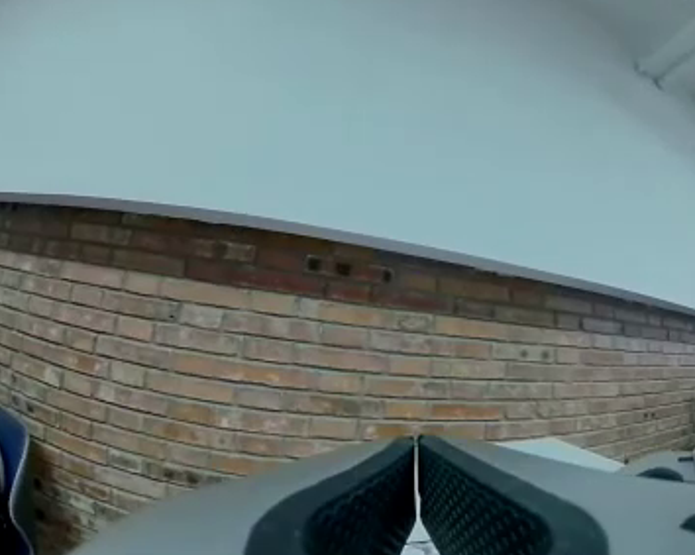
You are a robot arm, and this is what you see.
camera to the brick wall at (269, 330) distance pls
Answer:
29.4 in
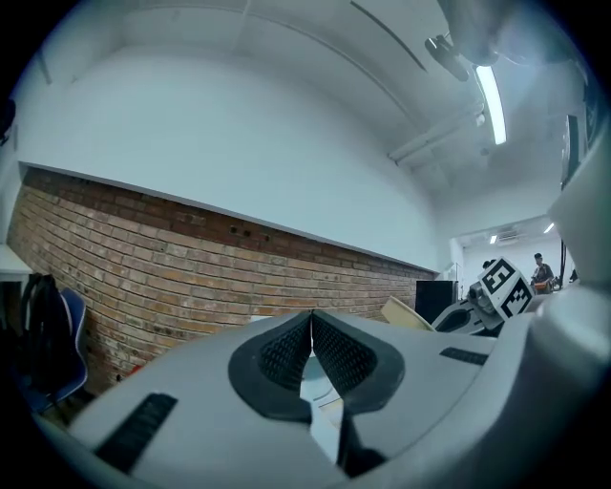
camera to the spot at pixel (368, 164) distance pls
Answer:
52.4 in
